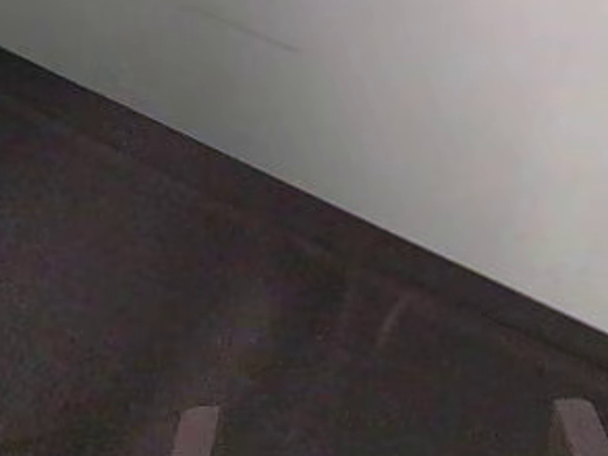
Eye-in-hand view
1. Find the depth of the spot at pixel (370, 34). Spell it out.
twenty-seven inches
2. closer to camera: the spot at pixel (538, 359) or the spot at pixel (438, 171)?
the spot at pixel (538, 359)
3. Quick one: depth of the spot at pixel (108, 403)? Spell it out.
twelve inches
